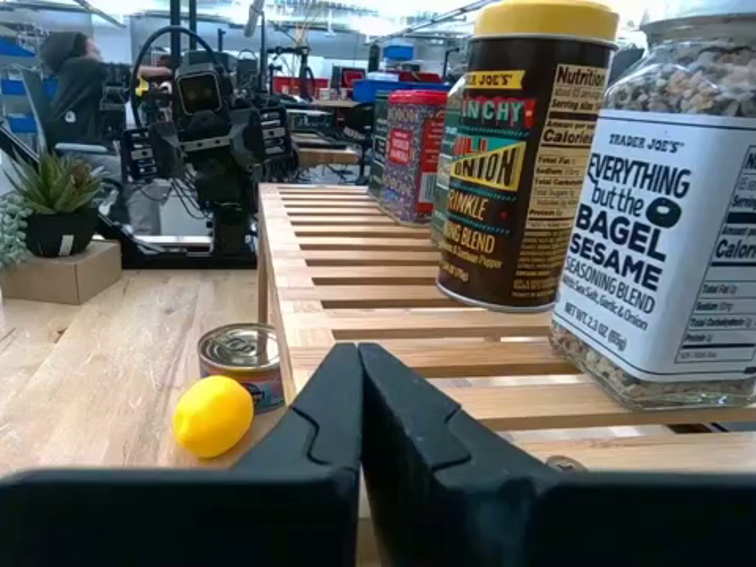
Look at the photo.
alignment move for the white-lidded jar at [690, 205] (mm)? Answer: right by 75 mm and up by 32 mm
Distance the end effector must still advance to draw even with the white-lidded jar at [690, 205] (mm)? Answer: 17 mm
